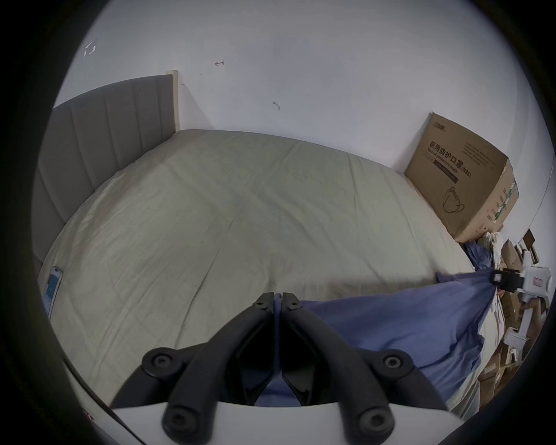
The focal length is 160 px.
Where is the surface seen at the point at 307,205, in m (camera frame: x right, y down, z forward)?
(0.074, -0.044, 0.409)

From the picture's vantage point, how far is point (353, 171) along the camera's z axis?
0.63m

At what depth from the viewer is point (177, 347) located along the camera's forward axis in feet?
0.50

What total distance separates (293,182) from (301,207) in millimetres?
116

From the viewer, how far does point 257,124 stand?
798mm

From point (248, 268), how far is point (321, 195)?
0.977 feet

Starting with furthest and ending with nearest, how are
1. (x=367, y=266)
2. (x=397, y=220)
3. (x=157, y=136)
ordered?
(x=157, y=136)
(x=397, y=220)
(x=367, y=266)

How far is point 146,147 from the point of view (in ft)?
1.81

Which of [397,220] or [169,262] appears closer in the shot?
[169,262]

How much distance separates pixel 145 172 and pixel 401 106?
4.185 ft

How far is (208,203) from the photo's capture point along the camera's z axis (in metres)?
0.36

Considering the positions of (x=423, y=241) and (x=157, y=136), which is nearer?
(x=423, y=241)

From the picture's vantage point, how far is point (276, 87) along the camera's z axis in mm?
652

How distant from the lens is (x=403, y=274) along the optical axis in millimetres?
299

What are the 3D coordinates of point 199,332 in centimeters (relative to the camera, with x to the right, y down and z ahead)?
(-10.9, 15.2, 17.8)

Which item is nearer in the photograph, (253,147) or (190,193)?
(190,193)

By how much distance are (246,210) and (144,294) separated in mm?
266

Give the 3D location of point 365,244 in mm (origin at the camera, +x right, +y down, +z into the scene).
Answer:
(204, 49, 347)

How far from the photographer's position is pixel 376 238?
367 millimetres

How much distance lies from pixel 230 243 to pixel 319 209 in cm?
23.5

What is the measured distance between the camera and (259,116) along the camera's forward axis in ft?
2.51

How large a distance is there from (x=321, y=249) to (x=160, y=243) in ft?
1.04

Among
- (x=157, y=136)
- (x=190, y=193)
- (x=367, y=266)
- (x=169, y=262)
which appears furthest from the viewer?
(x=157, y=136)
